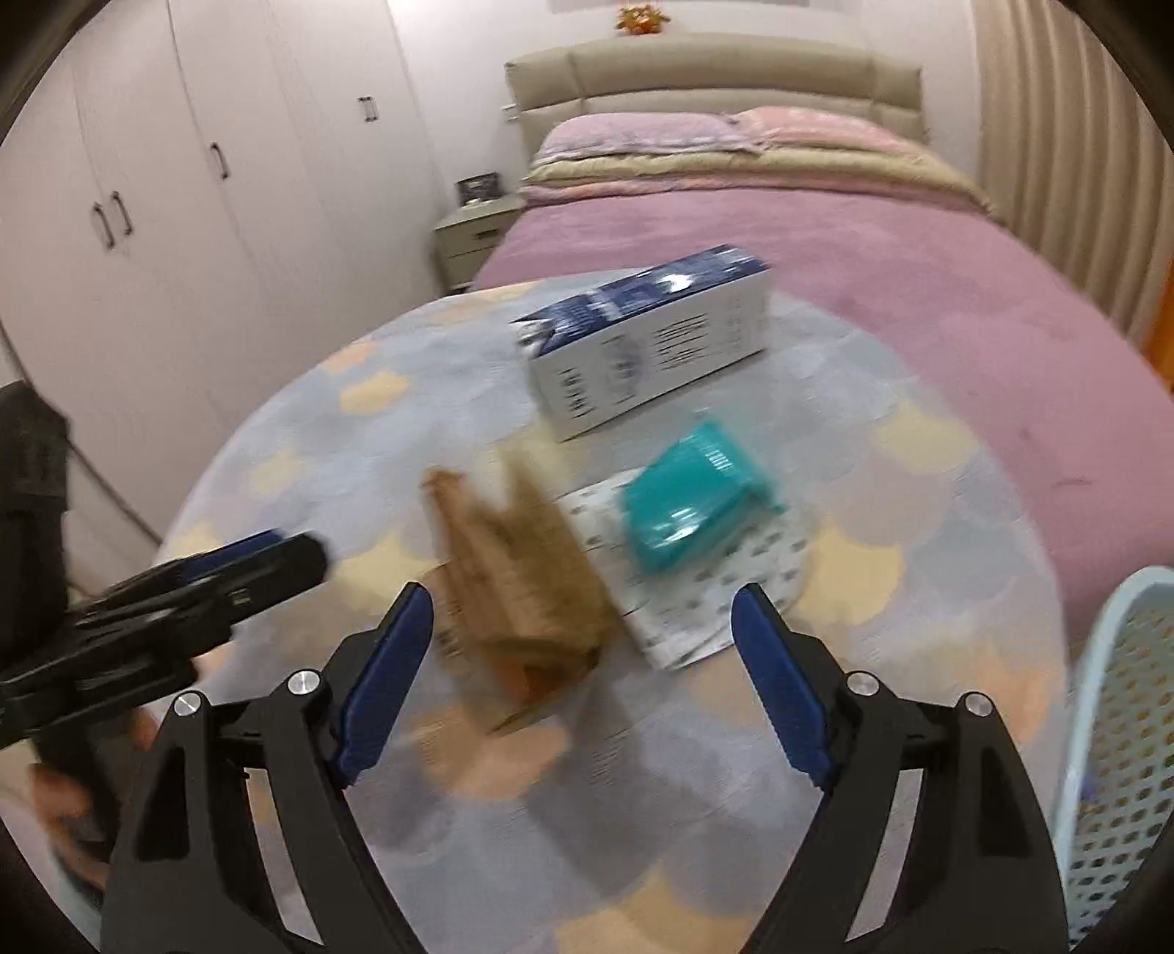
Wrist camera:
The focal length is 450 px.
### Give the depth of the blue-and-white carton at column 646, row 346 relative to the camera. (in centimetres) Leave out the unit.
20.0

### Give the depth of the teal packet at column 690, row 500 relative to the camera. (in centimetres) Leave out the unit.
15.1

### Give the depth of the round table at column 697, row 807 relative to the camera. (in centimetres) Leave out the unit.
11.3

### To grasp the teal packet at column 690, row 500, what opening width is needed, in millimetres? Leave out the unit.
52

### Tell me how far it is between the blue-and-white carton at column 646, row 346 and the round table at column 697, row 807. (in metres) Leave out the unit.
0.187

